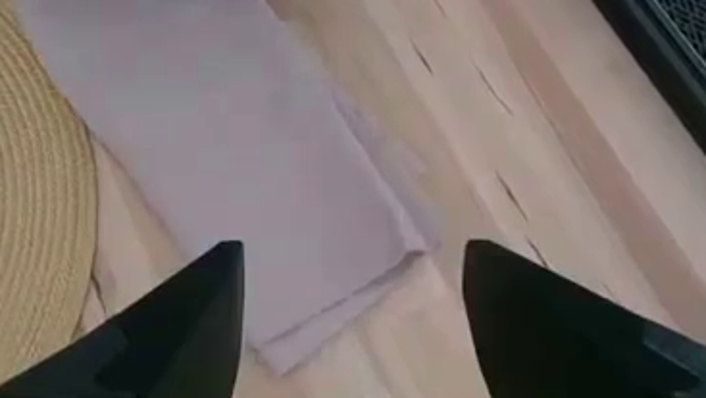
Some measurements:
nearer of pixel (8, 168) and pixel (656, 337): Pixel (656, 337)
depth reading for pixel (62, 108): 316 millimeters
pixel (531, 285) depth: 88 millimeters
